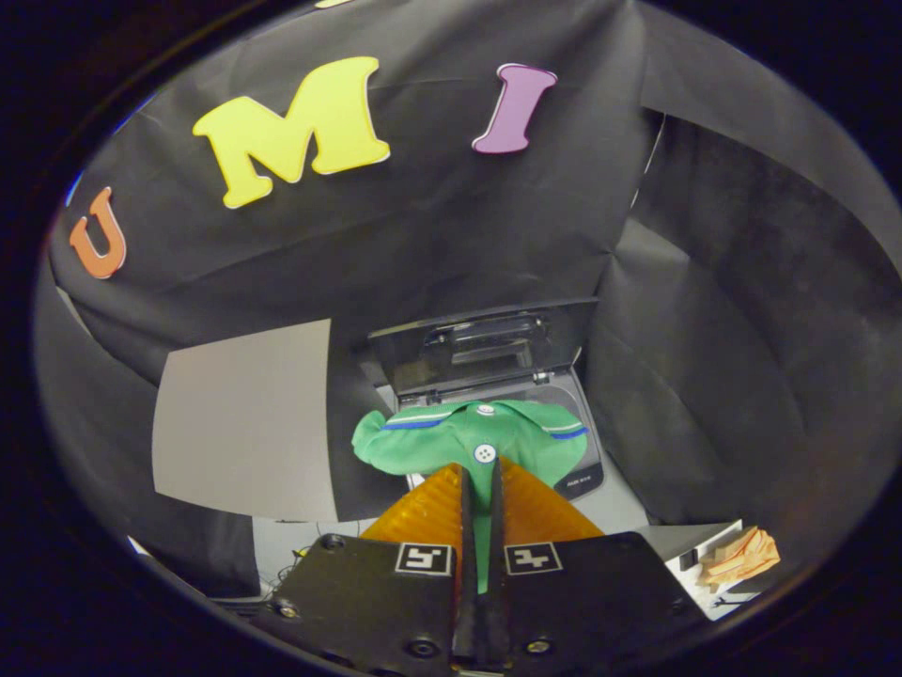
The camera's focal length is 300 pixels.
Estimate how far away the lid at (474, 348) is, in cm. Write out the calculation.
Actual span ≈ 36.8 cm
Opposite edges: (381, 365), (587, 329)
Span in pixels = √((587 − 381)² + (365 − 329)²) = 209 px
Distance = focal length × actual span ÷ span in pixels = 300 × 36.8 ÷ 209 = 52.8 cm
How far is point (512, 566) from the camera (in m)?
0.06
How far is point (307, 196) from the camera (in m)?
0.48
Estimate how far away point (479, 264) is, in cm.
85.1
